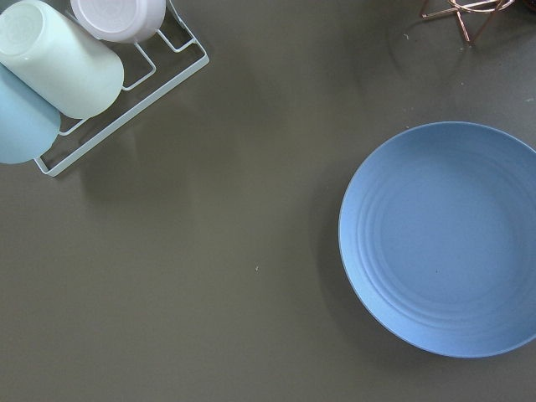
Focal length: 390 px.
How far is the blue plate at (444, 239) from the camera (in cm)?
37.8
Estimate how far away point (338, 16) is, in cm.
44.8
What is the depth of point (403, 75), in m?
0.430
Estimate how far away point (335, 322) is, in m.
0.393
